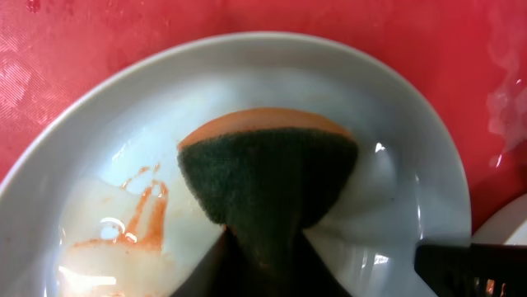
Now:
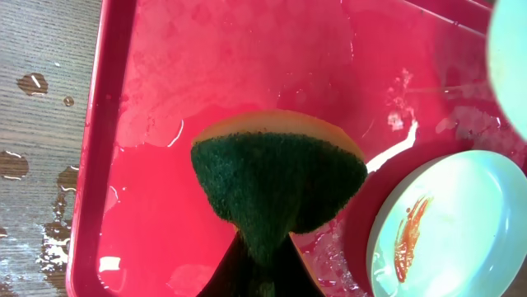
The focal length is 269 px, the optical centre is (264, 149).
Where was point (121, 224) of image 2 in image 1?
out of view
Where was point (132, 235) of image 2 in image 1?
out of view
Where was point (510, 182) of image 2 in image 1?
out of view
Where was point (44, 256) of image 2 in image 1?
out of view
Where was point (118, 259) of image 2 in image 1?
out of view
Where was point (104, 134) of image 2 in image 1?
out of view
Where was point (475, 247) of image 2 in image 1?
out of view
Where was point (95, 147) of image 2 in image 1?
out of view
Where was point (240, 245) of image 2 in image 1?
on the gripper
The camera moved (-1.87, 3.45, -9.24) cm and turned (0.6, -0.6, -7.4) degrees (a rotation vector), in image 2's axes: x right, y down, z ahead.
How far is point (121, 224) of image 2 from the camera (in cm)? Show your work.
Same point in image 1: out of view, so can't triangulate
Depth by eye ≈ 18.8 cm
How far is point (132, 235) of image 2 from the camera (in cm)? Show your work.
Same point in image 1: out of view, so can't triangulate
Depth by eye ≈ 19.2 cm
